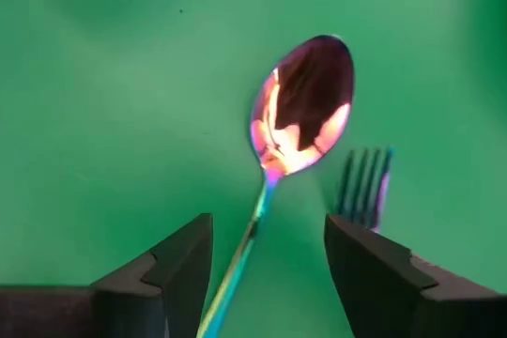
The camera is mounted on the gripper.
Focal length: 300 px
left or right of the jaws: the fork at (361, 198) Hmm, right.
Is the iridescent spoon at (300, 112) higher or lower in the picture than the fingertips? In the picture, the iridescent spoon at (300, 112) appears higher than the fingertips.
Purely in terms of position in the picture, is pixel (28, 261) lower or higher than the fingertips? In the picture, pixel (28, 261) appears lower than the fingertips.
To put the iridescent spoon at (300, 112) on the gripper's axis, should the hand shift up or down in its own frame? Shift up.
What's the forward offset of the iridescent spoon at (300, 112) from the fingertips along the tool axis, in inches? 1.7 in forward.
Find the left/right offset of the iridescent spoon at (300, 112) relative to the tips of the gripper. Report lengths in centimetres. 1.7 cm right or so.
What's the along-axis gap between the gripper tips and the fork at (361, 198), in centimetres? 3.9 cm more.
